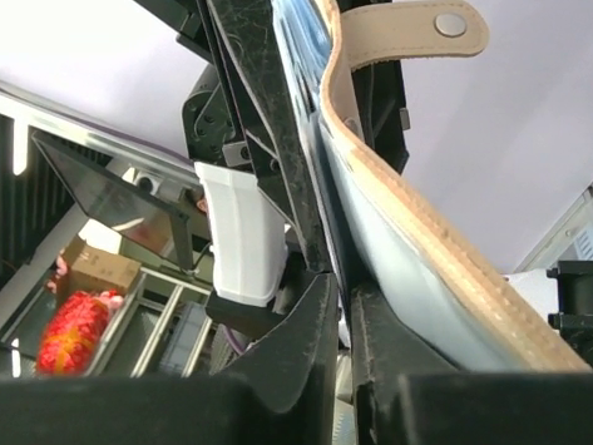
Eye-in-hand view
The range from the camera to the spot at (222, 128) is 33 centimetres.
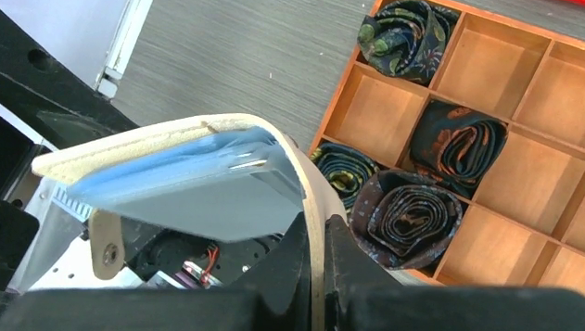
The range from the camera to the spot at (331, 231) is 12 centimetres.
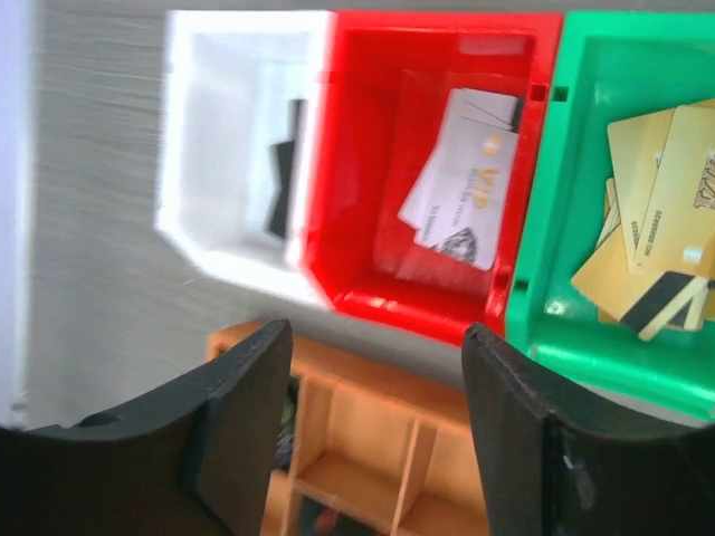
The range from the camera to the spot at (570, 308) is 29 centimetres.
